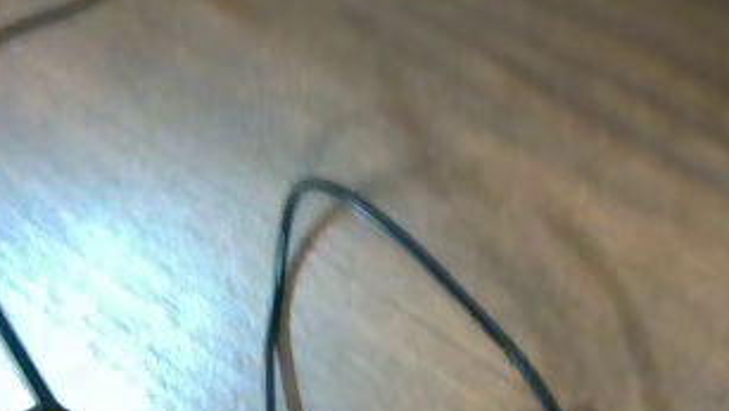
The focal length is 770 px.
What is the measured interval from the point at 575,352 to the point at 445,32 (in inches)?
3.73

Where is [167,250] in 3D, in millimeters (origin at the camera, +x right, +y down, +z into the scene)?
(-63, 14, 260)

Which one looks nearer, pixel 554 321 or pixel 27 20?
pixel 554 321

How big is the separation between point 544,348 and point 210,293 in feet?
0.357

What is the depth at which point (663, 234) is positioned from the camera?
184mm

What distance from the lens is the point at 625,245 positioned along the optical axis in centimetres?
18.8

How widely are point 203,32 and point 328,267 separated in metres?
0.091

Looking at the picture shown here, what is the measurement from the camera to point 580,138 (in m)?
0.195

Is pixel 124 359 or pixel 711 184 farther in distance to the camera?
pixel 124 359

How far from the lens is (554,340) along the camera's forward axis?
0.196 m

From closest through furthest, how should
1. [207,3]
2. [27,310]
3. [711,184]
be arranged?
1. [711,184]
2. [207,3]
3. [27,310]

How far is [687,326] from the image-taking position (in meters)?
0.180

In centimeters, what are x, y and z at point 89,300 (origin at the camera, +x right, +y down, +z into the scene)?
(-9.2, 3.2, 27.5)

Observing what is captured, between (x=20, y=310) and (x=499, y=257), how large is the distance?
181 millimetres

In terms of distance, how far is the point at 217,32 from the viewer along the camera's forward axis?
0.256 metres

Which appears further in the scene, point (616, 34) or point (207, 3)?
point (207, 3)

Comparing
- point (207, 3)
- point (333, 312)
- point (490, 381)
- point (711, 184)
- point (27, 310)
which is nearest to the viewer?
point (711, 184)

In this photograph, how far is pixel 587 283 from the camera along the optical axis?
0.192 metres

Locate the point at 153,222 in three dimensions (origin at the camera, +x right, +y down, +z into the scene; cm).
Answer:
(-6.8, 0.5, 26.4)

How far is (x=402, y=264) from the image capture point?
8.60 inches

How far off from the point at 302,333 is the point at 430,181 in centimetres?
6.0

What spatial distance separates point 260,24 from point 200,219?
0.065 m

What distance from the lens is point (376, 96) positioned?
22.5cm
